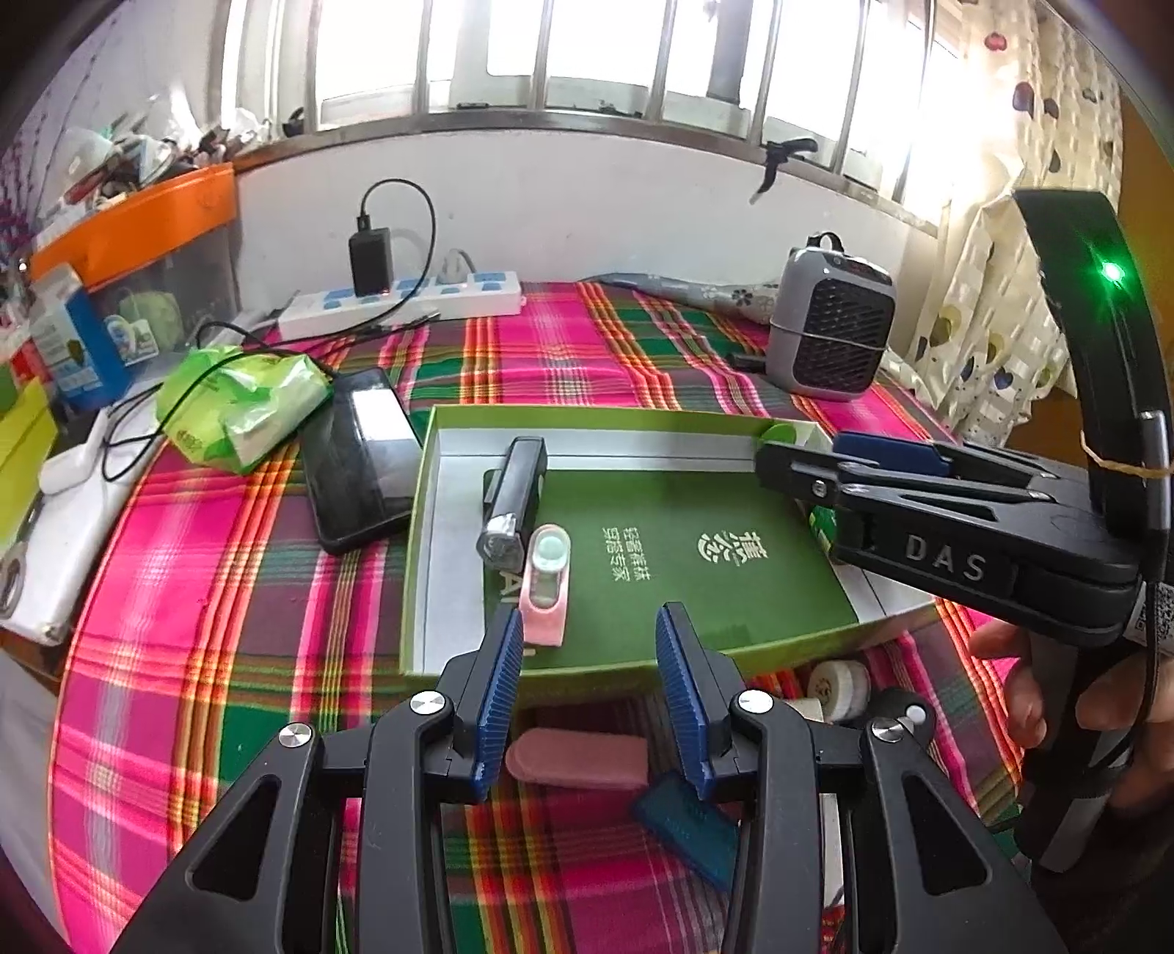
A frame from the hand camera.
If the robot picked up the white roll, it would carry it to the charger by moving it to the left in the frame.
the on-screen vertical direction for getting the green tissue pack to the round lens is down
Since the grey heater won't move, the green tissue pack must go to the right in the image to meet it.
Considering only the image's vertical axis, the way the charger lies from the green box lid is up.
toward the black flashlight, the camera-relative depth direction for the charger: closer
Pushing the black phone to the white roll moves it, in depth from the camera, closer
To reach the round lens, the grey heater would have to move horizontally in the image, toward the left.
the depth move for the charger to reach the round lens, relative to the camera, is closer
